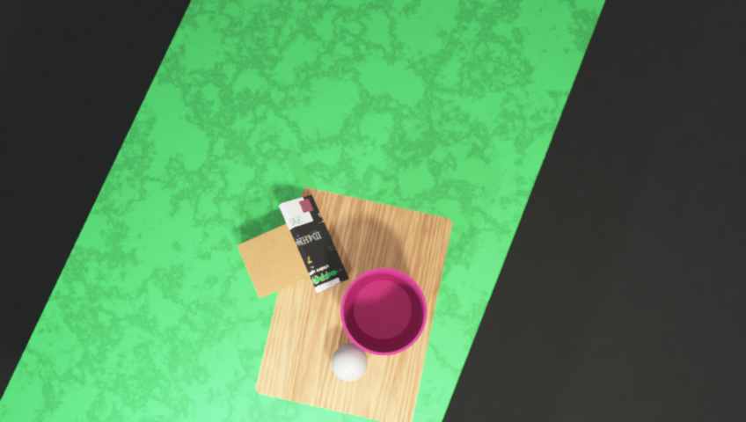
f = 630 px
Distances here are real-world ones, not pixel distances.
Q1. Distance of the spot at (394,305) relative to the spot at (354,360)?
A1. roughly 5.3 in

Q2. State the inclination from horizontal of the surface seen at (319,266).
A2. roughly 38 deg

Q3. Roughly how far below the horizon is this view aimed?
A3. roughly 83 deg

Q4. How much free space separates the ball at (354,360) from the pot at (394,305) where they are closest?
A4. roughly 0.4 in

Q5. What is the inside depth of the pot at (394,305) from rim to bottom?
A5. roughly 4.5 in

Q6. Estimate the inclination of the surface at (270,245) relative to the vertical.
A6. roughly 90 deg

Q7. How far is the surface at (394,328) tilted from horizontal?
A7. roughly 0 deg

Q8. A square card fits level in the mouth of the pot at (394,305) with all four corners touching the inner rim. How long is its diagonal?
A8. roughly 5.5 in

